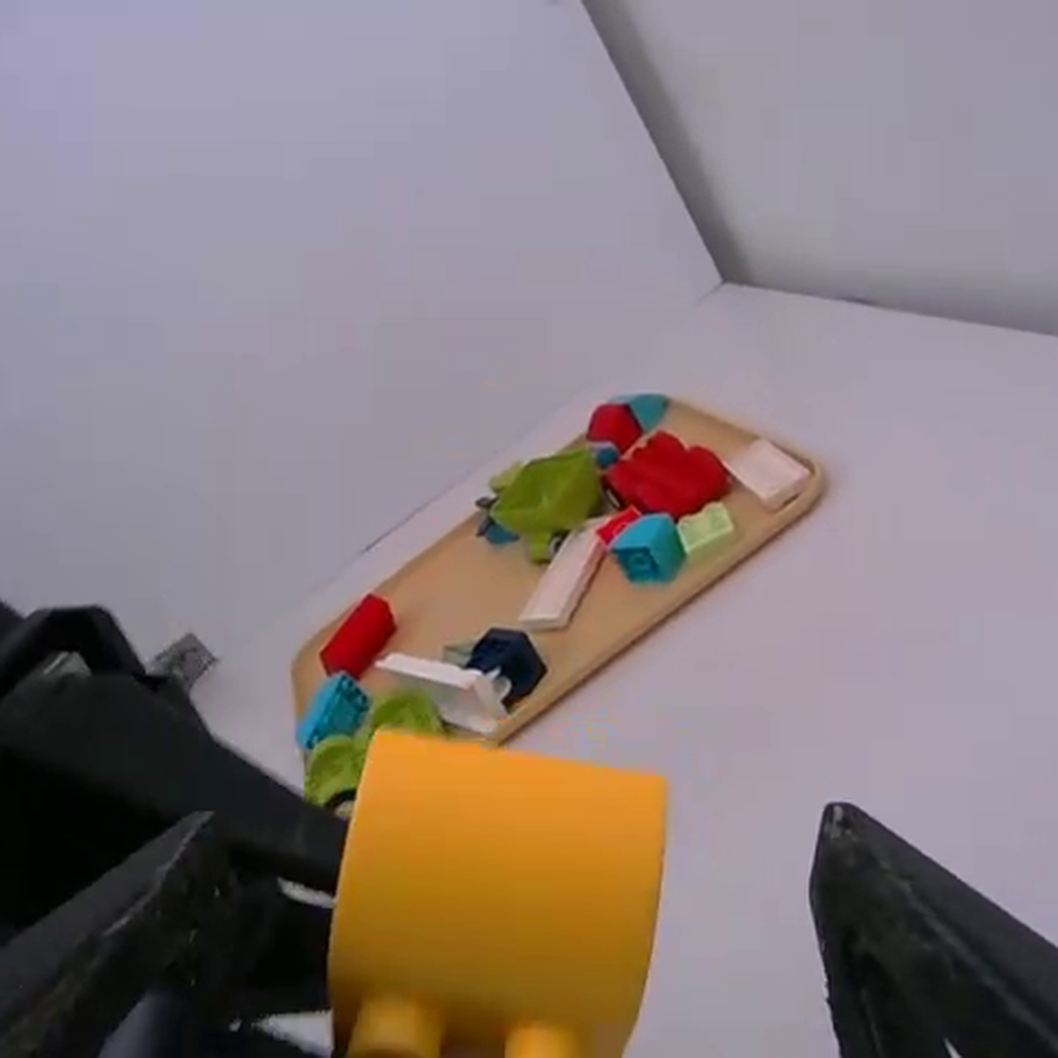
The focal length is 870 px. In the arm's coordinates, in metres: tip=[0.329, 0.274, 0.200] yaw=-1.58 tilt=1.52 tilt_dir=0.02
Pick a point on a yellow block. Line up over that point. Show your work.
Yellow block: pixel (497, 873)
Where the gripper would land: (524, 856)
Offset right in the picture ~ 0.001 m
Offset up in the picture ~ -0.008 m
Picture right, in the arm's axes = (cos(yaw), sin(yaw)) = (cos(-1.58), sin(-1.58)) = (-0.009, -1.000)
Picture up, in the arm's axes = (-sin(yaw), cos(yaw)) = (1.000, -0.009)
Move = offset right * picture right + offset up * picture up = 0.001 * (-0.009, -1.000) + (-0.008) * (1.000, -0.009) = (-0.008, -0.001) m
Target = tip + move = (0.329, 0.274) + (-0.008, -0.001) = (0.321, 0.273) m
Distance to move = sqrt((-0.008)**2 + (-0.001)**2) = 0.008 m
Lined up to begin with (within 0.02 m)? 0.008 < 0.02, so yes
